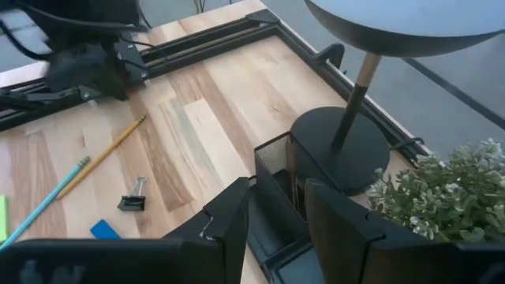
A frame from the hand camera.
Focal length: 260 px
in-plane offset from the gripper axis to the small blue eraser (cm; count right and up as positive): [-21.5, -17.8]
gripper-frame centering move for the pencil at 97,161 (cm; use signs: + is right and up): [-26.3, -11.6]
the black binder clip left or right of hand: left
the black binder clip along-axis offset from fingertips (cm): 21.2
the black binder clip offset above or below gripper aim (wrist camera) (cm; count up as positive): -15.2
